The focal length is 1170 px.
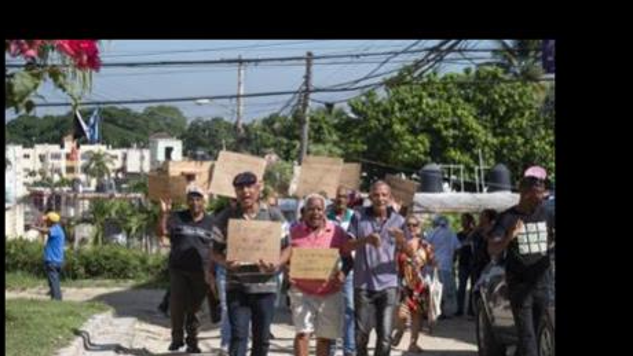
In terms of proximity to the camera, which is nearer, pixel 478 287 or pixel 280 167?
pixel 478 287

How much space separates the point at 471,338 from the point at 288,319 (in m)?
2.72

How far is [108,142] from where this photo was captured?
221 ft

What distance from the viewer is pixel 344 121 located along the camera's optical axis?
139 ft

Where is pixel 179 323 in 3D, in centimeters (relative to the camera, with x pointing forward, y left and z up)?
(1071, 126, -135)

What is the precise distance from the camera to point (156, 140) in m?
74.0

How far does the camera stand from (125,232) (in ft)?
95.0

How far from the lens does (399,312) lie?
10.4 m

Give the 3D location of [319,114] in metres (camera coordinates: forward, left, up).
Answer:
(43.05, -0.12, 2.32)

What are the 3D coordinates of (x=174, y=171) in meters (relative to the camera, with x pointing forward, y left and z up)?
(12.00, 1.47, 0.07)

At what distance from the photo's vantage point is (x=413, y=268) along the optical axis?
10.2 m

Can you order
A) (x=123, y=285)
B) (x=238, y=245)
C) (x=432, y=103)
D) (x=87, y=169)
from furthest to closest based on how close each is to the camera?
(x=87, y=169) > (x=432, y=103) > (x=123, y=285) > (x=238, y=245)

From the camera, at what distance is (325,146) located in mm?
39313

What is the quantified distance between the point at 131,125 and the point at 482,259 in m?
62.0

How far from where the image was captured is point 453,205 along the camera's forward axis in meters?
17.3

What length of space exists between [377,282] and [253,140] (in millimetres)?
39470

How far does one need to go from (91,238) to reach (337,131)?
14.9 meters

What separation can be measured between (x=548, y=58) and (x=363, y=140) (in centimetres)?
2276

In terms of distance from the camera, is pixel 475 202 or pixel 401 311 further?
pixel 475 202

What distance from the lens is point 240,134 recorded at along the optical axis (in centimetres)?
3696

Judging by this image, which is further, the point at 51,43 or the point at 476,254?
the point at 476,254

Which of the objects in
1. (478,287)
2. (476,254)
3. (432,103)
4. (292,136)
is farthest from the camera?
(292,136)

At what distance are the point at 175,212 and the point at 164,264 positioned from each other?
12.4 meters
